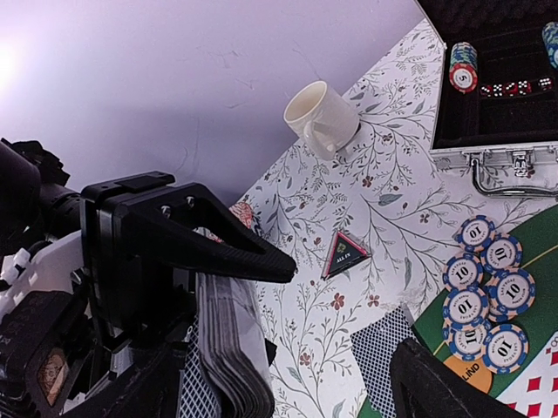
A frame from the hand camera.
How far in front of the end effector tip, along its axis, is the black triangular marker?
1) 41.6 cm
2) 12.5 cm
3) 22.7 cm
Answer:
3) 22.7 cm
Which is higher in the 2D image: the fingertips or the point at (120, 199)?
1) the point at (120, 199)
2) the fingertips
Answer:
1) the point at (120, 199)
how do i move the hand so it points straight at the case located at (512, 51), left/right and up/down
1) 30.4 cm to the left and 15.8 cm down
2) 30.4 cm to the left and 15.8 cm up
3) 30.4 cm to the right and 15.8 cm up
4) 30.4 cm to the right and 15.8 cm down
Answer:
3) 30.4 cm to the right and 15.8 cm up
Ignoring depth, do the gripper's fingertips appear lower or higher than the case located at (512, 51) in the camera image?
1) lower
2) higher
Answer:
1) lower
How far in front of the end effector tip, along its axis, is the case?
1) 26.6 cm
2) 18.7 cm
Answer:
1) 26.6 cm
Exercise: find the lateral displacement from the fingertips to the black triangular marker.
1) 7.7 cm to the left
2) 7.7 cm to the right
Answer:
2) 7.7 cm to the right
